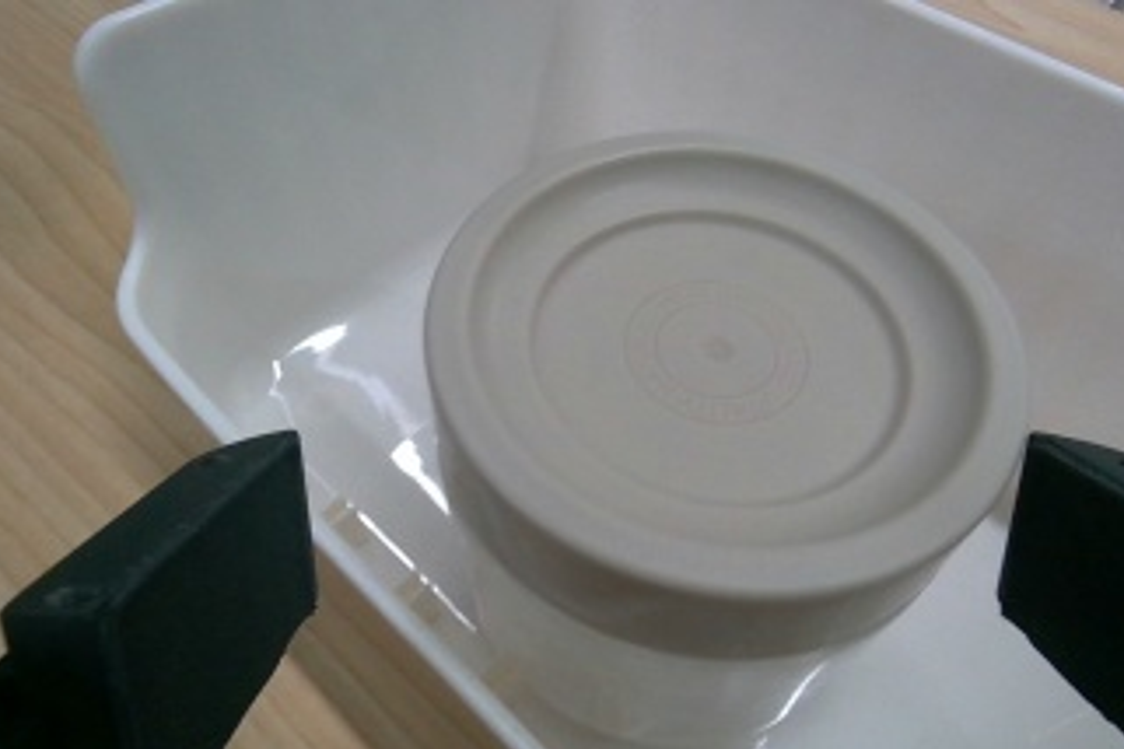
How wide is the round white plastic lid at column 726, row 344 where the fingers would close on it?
Roughly 7.5 cm.
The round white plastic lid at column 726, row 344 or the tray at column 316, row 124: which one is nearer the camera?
The round white plastic lid.
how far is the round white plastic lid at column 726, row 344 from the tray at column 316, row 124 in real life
Roughly 12.2 cm.
